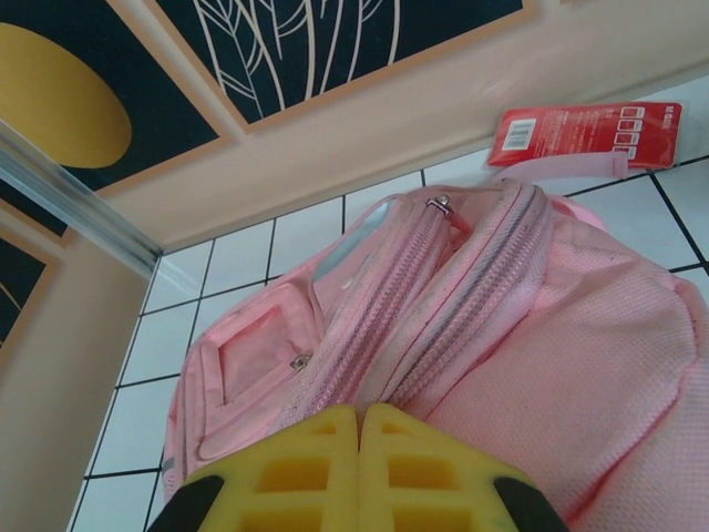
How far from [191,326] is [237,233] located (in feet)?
0.46

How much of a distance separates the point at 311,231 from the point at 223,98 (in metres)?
0.18

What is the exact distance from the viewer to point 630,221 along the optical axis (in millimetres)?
364

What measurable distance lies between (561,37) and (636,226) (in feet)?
0.67

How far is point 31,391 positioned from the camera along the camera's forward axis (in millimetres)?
484

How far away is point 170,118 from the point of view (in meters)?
0.50

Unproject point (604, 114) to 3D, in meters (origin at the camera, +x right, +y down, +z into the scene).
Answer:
(0.245, -0.149, 0.422)

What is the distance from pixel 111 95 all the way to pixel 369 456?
0.54 metres

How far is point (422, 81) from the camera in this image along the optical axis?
461 mm

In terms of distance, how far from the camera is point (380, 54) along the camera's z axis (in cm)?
43.9

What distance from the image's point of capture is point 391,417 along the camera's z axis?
0.08 meters

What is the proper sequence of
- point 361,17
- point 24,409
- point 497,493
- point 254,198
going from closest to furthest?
point 497,493
point 361,17
point 24,409
point 254,198

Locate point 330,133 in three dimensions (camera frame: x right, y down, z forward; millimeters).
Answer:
(-25, -158, 513)

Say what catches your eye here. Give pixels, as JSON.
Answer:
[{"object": "zip rows", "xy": [470, 293]}]

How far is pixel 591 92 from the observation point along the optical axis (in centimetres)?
46.3

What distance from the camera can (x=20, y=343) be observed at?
0.49 metres

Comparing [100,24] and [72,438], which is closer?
[100,24]
